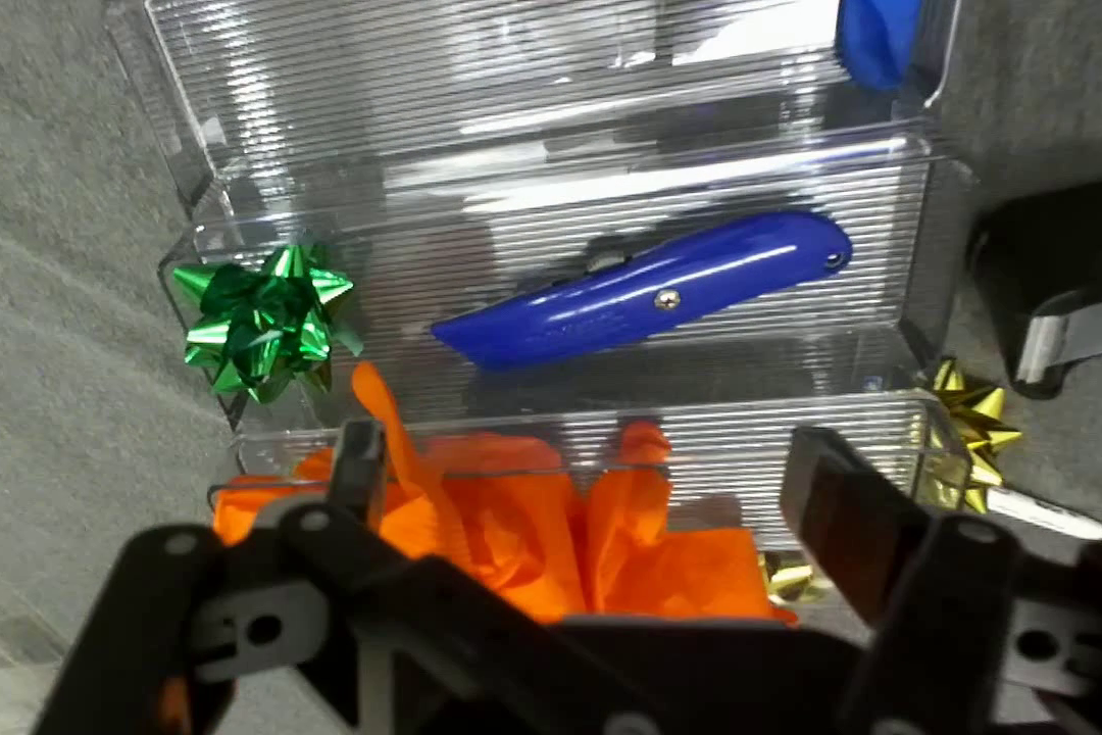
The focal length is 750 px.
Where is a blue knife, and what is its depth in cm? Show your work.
Position in the image: (646, 291)
Opposite edges: (462, 356), (841, 228)
Span in pixels = sqrt((841 - 462)^2 + (356 - 228)^2) = 400 px
True span: about 13.0 cm
Distance = focal length * true span / span in pixels = 750 * 13.0 / 400 = 24.4 cm
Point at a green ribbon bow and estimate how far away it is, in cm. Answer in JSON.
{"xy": [263, 332], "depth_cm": 26.8}
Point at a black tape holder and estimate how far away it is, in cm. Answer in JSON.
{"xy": [1022, 266], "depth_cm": 24.5}
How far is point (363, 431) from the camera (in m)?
0.149
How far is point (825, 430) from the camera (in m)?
0.153
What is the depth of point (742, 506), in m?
0.278
